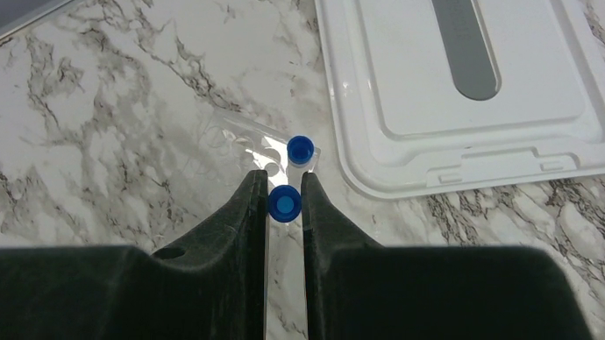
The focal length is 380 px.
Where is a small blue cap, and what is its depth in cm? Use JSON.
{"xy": [285, 200], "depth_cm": 13.5}
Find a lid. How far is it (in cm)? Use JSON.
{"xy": [476, 105], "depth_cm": 27.4}
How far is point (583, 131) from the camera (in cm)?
27.2
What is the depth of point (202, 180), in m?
0.27
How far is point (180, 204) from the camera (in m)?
0.26
